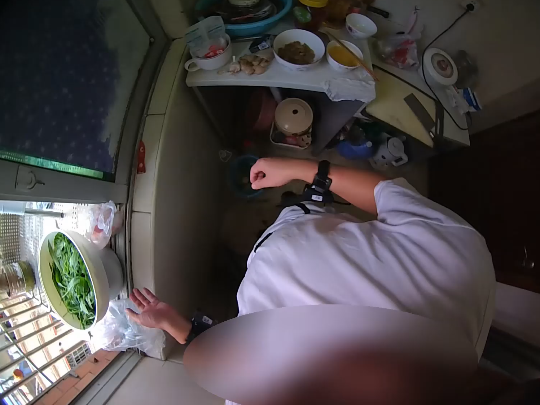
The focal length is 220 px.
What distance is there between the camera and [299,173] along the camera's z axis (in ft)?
1.454

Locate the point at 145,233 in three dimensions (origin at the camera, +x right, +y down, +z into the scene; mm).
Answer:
(-354, 87, 552)

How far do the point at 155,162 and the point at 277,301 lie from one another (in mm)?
496

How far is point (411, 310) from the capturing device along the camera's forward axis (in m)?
0.153

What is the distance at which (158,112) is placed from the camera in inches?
22.17

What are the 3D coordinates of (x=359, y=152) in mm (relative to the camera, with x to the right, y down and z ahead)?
(542, -309, 1250)

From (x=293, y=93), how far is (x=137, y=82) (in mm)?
1025

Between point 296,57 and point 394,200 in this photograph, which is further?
point 296,57

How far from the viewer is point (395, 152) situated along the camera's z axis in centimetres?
110.4

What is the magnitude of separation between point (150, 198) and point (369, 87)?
730 mm

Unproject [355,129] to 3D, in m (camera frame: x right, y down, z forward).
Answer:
(0.481, -0.415, 1.135)

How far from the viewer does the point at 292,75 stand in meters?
0.563

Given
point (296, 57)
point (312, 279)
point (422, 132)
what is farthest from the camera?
point (422, 132)

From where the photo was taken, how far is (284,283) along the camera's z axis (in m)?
0.307

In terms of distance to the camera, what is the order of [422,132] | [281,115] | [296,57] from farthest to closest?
[281,115]
[422,132]
[296,57]

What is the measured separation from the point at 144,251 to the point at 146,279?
84mm

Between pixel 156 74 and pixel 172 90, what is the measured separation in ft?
0.318

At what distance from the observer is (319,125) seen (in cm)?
122.6

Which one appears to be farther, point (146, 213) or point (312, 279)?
point (146, 213)

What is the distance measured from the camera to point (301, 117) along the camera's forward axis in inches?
45.01

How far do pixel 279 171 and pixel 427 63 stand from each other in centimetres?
82.9

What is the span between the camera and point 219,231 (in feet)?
4.268
